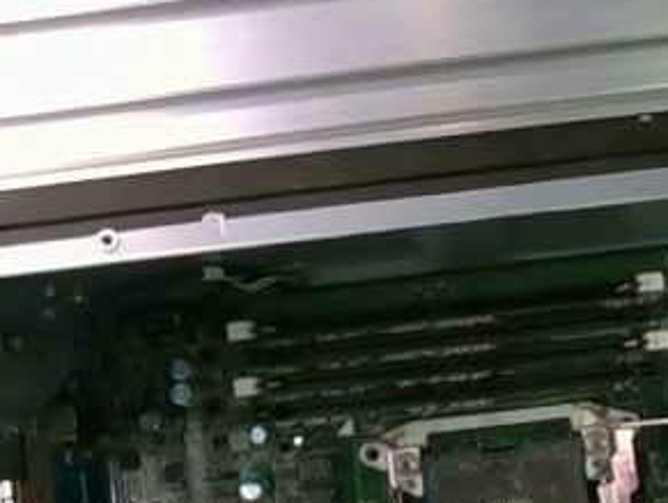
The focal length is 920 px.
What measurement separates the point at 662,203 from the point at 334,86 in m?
0.207

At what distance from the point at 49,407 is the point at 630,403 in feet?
0.675

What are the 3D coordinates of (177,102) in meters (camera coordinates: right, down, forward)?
(-0.062, -0.060, 0.385)

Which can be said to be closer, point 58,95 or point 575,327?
point 575,327

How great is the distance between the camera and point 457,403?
32.9 centimetres

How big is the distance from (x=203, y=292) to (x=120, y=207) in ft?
0.461

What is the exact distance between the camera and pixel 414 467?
32.3 cm

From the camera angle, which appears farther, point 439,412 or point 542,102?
point 542,102

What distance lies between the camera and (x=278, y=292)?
0.345m

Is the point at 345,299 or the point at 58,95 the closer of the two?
the point at 345,299

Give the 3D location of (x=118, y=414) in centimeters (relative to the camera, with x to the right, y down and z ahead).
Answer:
(-8.0, 6.1, 34.8)

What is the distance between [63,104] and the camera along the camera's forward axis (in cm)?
39.2

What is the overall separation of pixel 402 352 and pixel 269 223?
0.491 feet

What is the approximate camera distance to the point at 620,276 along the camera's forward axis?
32.5cm

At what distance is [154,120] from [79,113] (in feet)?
0.103

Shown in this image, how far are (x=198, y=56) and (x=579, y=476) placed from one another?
0.225 m

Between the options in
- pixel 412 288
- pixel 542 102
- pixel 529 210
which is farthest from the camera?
pixel 542 102

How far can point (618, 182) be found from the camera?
186mm

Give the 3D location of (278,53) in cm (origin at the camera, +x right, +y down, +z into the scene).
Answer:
(-2.1, -7.9, 38.3)

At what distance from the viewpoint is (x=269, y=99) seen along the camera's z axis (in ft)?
1.245

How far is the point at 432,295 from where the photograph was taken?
1.102ft

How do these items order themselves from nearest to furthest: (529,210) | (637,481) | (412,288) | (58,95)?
(529,210)
(637,481)
(412,288)
(58,95)

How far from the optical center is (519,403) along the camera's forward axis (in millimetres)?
325
